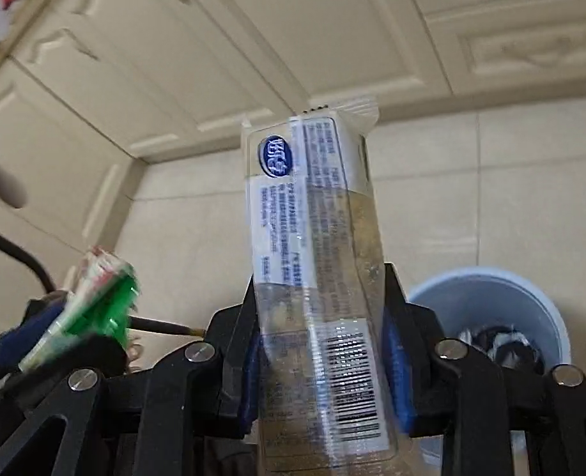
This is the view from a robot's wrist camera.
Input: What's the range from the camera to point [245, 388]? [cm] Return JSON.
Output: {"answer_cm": 8.2}
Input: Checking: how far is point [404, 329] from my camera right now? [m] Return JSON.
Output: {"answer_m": 0.091}
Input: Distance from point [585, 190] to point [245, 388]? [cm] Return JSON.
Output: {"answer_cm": 79.1}
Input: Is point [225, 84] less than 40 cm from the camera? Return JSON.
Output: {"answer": false}
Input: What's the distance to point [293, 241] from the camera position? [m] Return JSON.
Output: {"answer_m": 0.107}
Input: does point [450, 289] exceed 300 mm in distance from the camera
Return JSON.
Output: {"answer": true}
